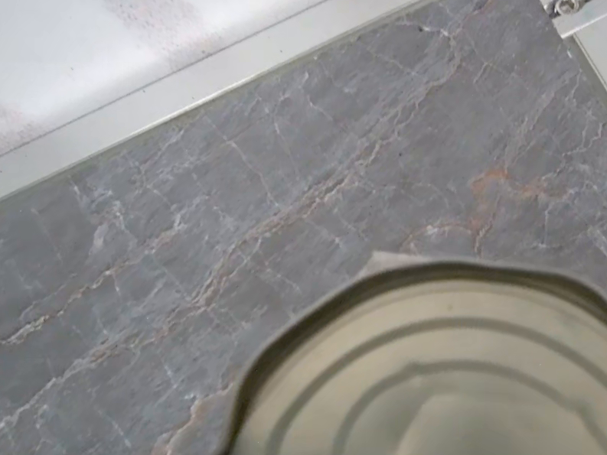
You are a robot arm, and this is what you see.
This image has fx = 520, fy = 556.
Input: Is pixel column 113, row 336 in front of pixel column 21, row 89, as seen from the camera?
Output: yep
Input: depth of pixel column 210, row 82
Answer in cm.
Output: 25.7
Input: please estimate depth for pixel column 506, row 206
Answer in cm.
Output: 17.5
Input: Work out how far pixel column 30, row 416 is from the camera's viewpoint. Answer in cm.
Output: 21.9
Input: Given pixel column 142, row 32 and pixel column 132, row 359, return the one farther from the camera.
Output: pixel column 142, row 32
